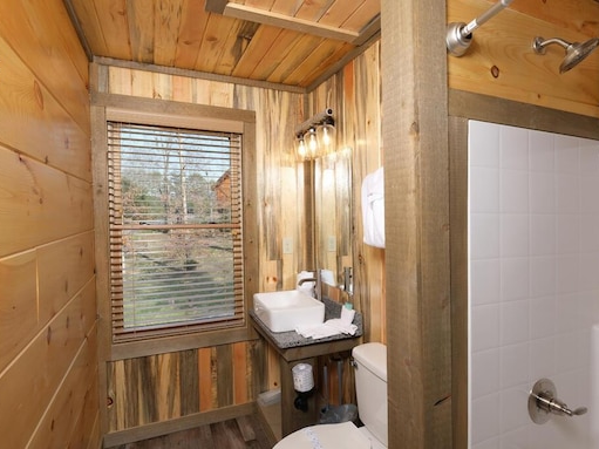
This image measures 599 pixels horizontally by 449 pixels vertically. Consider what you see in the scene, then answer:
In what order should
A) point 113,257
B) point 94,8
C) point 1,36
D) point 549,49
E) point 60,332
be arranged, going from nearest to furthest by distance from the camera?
point 1,36 → point 549,49 → point 60,332 → point 94,8 → point 113,257

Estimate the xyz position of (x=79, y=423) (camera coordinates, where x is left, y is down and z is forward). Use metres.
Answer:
(1.04, 0.94, 1.64)

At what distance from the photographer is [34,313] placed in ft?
3.60

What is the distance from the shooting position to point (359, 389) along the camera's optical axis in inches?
66.6

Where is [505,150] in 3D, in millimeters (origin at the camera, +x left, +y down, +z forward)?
(-667, -238, 1073)

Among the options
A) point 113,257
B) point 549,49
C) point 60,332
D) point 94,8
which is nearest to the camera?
point 549,49

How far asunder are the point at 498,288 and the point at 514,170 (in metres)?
0.39

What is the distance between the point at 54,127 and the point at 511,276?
1.77 metres

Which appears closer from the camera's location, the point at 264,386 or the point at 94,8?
the point at 94,8

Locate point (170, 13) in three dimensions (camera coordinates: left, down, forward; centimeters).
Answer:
(64, -105, 170)

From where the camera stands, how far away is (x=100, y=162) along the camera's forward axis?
2.18 m

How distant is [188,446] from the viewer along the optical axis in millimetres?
2176

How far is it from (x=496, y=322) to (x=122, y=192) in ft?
7.26

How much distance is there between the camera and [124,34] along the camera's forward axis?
1.92 meters

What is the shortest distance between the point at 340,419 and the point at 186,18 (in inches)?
92.4

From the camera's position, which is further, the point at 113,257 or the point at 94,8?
the point at 113,257

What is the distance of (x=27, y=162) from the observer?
1088 mm

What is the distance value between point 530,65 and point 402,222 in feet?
2.42

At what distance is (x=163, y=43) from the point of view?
2014mm

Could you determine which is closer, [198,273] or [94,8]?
[94,8]

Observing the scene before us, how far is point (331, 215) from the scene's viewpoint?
2.38 metres

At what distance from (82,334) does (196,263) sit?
80 cm

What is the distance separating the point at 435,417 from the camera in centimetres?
94
